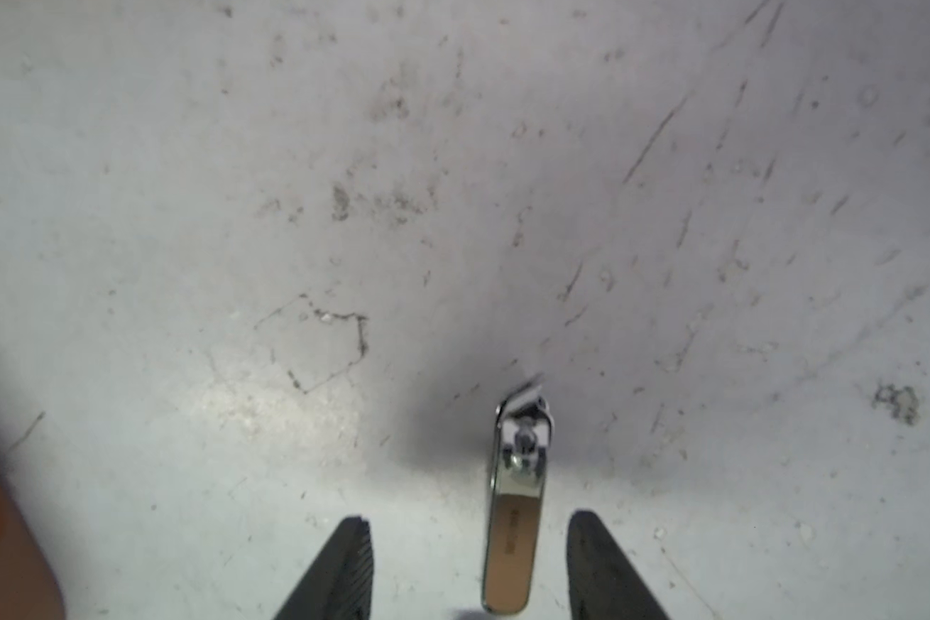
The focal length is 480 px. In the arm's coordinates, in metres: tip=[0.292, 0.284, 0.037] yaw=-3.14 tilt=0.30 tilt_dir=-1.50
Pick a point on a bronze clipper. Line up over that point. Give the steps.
Bronze clipper: pixel (508, 515)
Where the gripper would land: (470, 478)
Offset right in the image ≈ 0.009 m
Offset up in the image ≈ -0.004 m
Image right, in the arm's axes = (cos(yaw), sin(yaw)) = (cos(-3.14), sin(-3.14)) = (-1.000, -0.002)
Image up, in the arm's axes = (-sin(yaw), cos(yaw)) = (0.002, -1.000)
Move = offset right * image right + offset up * image up = 0.009 * (-1.000, -0.002) + (-0.004) * (0.002, -1.000) = (-0.009, 0.004) m
New position = tip + move = (0.292, 0.284) + (-0.009, 0.004) = (0.283, 0.288) m
Length of the move = sqrt((-0.009)^2 + 0.004^2) = 0.010 m
Already lined up (within 0.02 m)? 0.010 < 0.02, so yes
